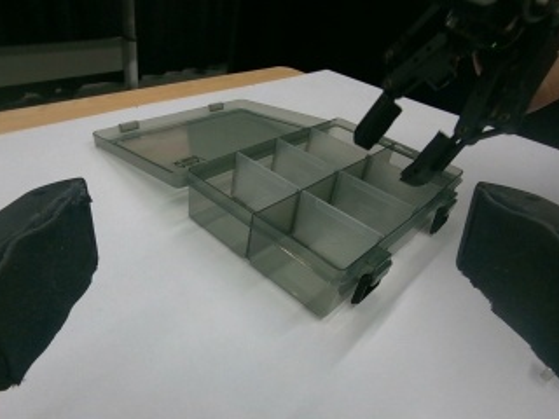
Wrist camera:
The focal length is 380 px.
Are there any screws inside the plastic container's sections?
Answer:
No, there are no screws to be seen in the sections.
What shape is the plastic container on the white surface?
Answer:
Rectangular, like a shallow box
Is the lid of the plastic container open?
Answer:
Yes, the lid is open and lying back.
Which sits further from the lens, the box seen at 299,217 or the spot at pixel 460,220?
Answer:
the spot at pixel 460,220
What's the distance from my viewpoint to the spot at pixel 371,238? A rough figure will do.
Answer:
about 24 cm
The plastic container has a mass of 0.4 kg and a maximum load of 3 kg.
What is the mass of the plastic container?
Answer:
The plastic container has a mass of 0.4 kg.
